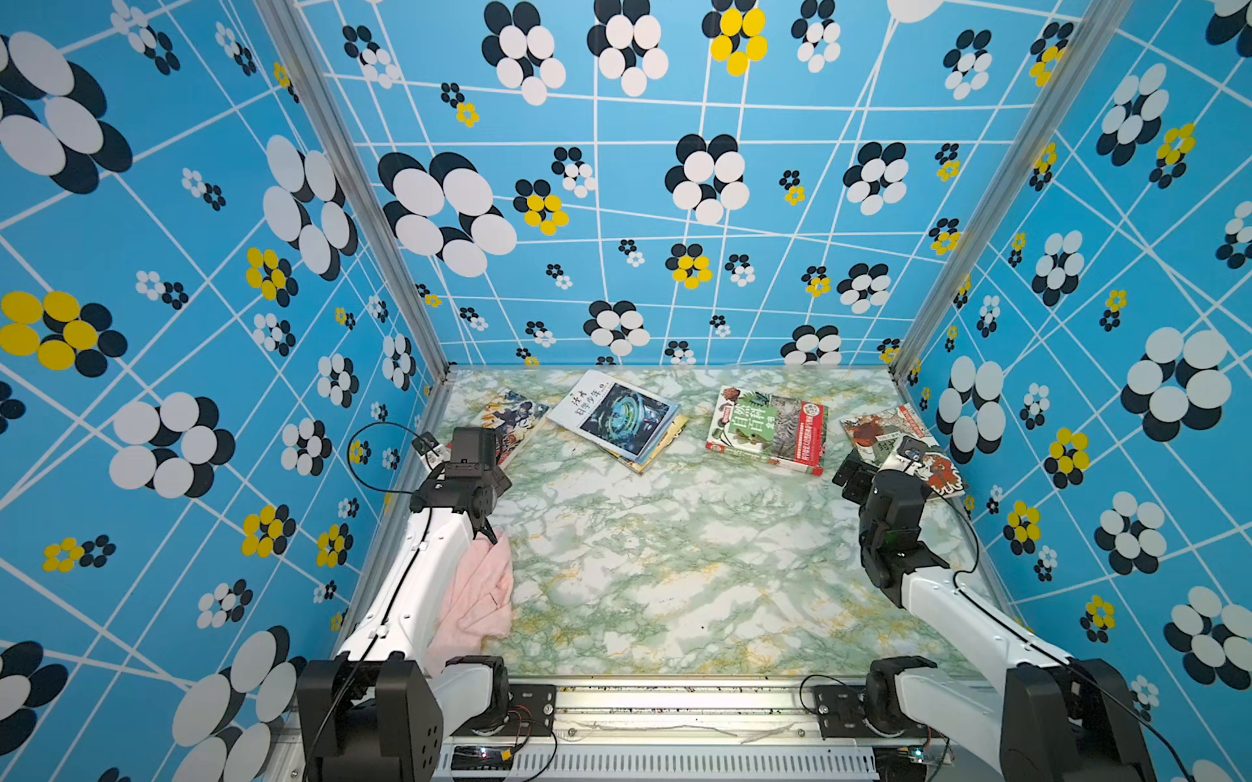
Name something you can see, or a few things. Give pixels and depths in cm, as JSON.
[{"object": "yellow Chinese history picture book", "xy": [639, 466], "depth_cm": 102.8}, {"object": "white book with galaxy cover", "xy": [628, 421], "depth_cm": 110.0}]
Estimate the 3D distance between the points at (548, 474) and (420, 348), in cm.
47.6
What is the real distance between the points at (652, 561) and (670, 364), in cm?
54.4
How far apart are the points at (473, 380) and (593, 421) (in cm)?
34.1
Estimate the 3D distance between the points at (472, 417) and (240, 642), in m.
0.57
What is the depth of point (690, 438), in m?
1.09
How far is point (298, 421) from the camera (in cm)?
77.3
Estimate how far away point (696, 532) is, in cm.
94.3
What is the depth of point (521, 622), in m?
0.84
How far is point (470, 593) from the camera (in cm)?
83.8
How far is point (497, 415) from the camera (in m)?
1.12
